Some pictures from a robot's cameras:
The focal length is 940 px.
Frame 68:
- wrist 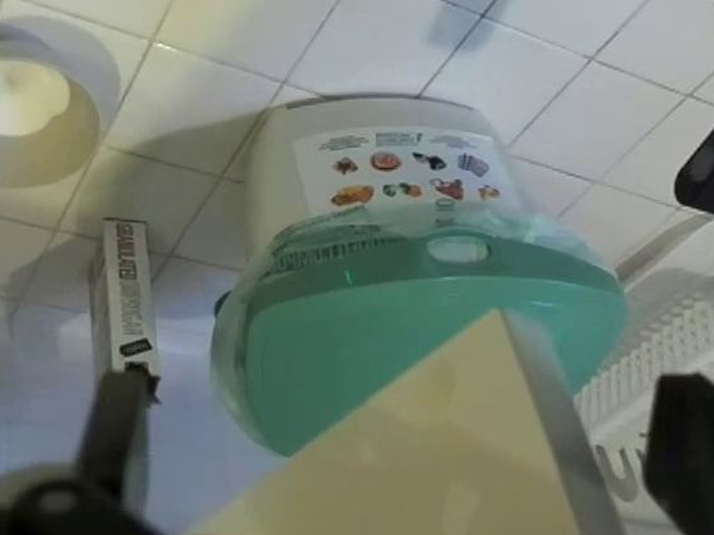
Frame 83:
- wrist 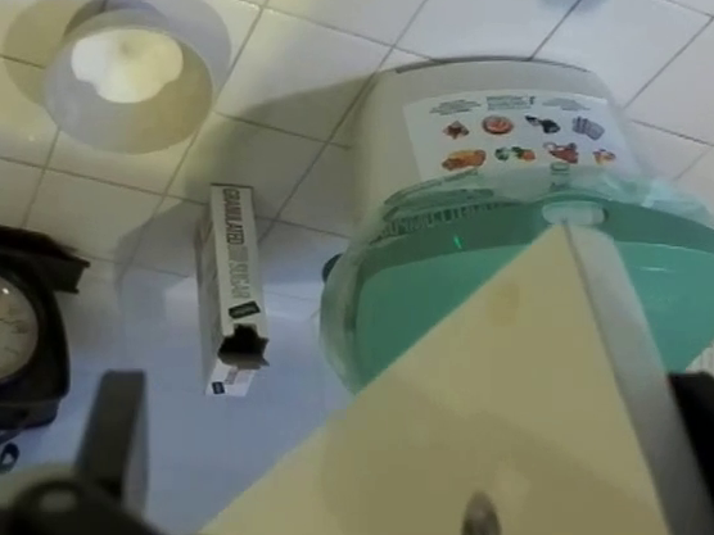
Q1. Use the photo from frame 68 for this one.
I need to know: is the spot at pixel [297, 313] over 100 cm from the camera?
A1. nope

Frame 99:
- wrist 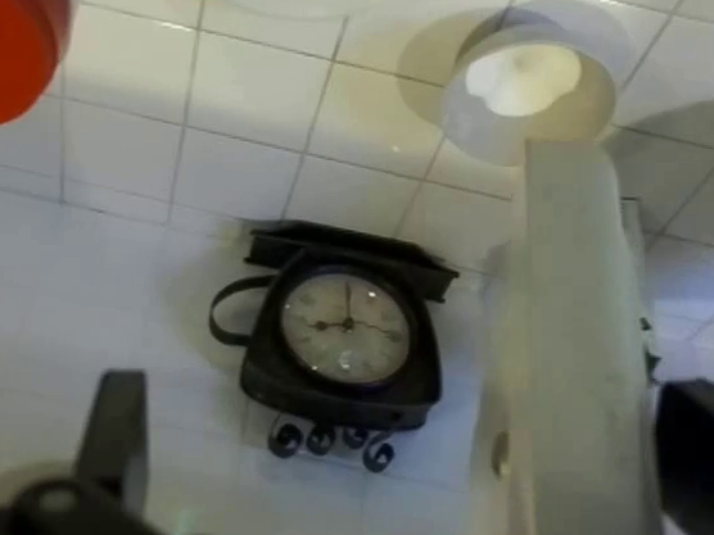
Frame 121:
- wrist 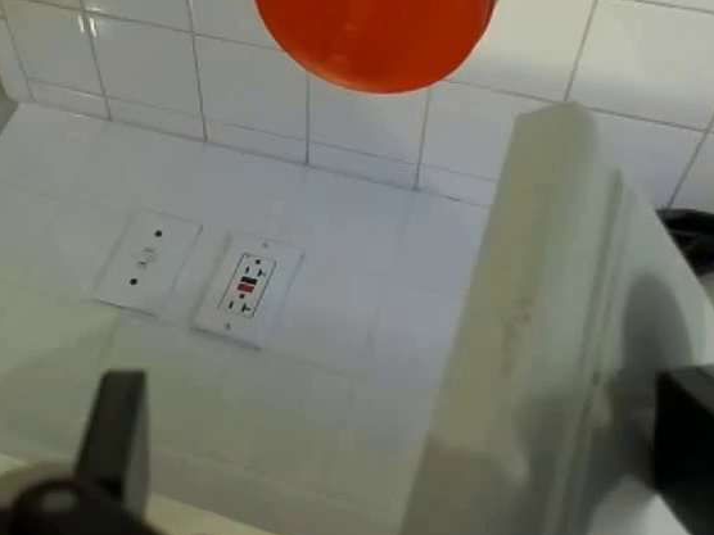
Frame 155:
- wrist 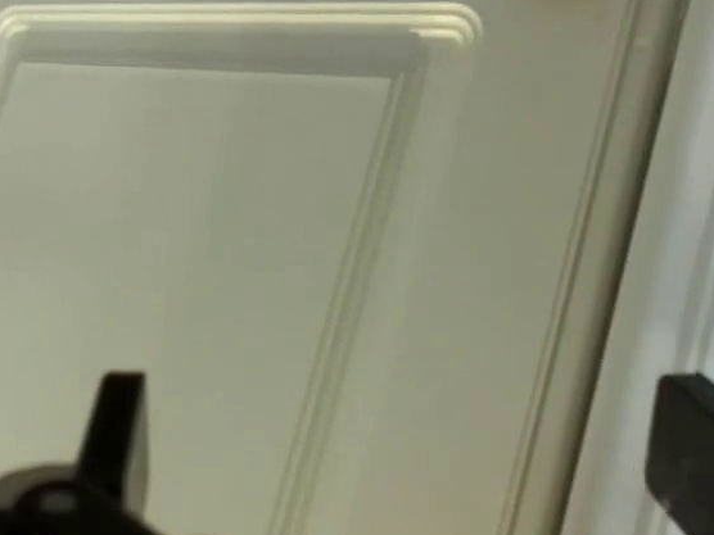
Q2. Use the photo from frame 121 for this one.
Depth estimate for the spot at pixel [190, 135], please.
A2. Close to 100.5 cm.

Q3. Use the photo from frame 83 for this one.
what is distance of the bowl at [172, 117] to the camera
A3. Somewhere near 72.8 cm.

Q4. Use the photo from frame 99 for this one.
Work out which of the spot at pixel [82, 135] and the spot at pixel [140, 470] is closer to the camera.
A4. The closer one is the spot at pixel [140, 470].

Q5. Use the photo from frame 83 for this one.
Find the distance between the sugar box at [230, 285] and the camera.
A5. 78.8 cm, roughly.

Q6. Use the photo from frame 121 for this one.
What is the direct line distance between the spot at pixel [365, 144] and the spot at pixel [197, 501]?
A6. It comes to 38.6 cm.

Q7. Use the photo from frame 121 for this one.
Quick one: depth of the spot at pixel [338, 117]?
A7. I'd say 92.1 cm.

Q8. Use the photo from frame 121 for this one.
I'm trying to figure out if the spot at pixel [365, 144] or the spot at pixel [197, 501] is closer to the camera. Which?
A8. The spot at pixel [197, 501] is closer.

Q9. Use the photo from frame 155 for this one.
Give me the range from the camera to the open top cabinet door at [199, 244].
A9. Close to 36.5 cm.

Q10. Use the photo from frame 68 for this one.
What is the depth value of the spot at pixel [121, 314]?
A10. It's roughly 76.1 cm from the lens.

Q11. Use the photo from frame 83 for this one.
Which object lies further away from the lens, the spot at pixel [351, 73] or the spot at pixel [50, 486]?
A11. The spot at pixel [351, 73], it's more distant.

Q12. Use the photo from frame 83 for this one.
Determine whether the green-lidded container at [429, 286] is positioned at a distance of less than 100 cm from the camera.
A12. yep

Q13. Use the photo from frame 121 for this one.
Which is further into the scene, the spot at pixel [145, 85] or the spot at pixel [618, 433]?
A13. It would be the spot at pixel [145, 85].

